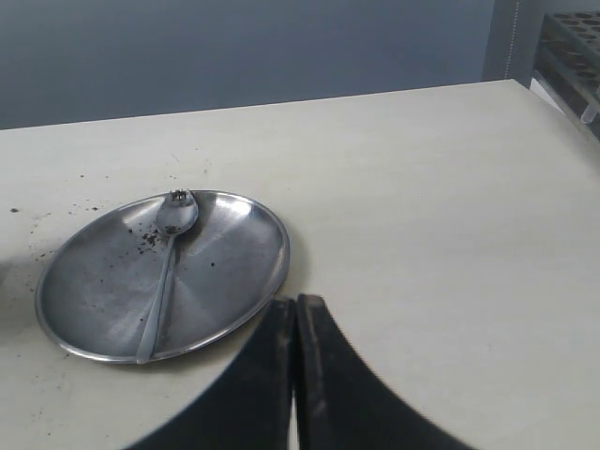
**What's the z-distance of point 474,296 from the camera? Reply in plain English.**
Along the camera's viewing axis, point 474,296 is 14.0 in out.

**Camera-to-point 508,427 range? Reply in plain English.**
Relative to the camera, point 508,427 sits at a depth of 10.8 in.

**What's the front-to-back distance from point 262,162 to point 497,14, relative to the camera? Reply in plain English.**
How much farther point 497,14 is than point 262,162 from the camera: 11.6 in.

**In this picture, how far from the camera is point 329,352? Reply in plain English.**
The range from the camera to point 329,352 is 3.4 in.

